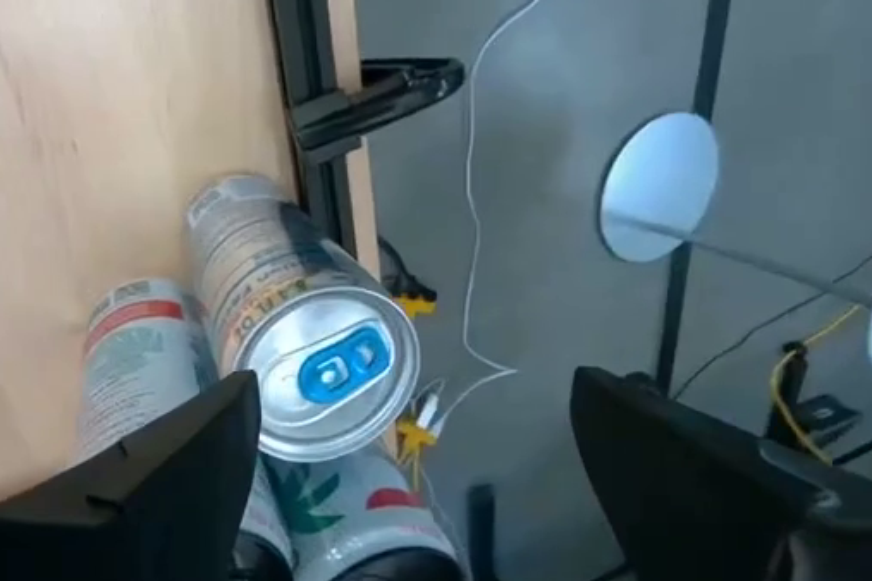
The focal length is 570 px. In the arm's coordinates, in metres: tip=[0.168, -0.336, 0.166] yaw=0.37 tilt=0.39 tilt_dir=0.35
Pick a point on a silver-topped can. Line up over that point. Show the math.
Silver-topped can: pixel (308, 325)
Going straight down, the gripper lands at: (338, 327)
Error right in the picture ≈ -0.007 m
Error up in the picture ≈ 0.002 m
Picture right, in the arm's axes = (cos(yaw), sin(yaw)) = (cos(0.37), sin(0.37)) = (0.932, 0.362)
Picture up, in the arm's axes = (-sin(yaw), cos(yaw)) = (-0.362, 0.932)
Move = error right × picture right + error up × picture up = -0.007 × (0.932, 0.362) + 0.002 × (-0.362, 0.932) = (-0.007, -0.001) m
Target = tip + move = (0.168, -0.336) + (-0.007, -0.001) = (0.161, -0.337) m
Length of the move = √((-0.007)² + (-0.001)²) = 0.007 m
Already lined up (within 0.02 m)? 0.007 < 0.02, so yes
